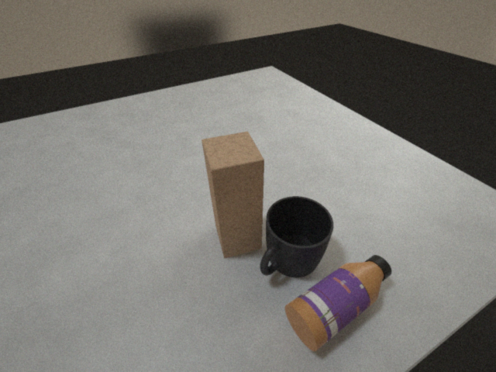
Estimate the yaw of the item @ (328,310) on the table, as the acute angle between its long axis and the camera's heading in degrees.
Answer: 59
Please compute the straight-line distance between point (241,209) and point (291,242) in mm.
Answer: 119
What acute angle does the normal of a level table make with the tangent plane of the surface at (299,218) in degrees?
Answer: 3
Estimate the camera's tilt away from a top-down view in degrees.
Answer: 47
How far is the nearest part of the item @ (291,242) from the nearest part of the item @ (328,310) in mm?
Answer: 20
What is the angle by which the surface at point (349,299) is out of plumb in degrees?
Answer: 62
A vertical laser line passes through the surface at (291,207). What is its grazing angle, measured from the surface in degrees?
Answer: 1
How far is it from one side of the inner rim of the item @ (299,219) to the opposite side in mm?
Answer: 78
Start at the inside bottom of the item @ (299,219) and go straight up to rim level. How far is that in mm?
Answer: 76
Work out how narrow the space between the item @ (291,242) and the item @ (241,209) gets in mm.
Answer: 5
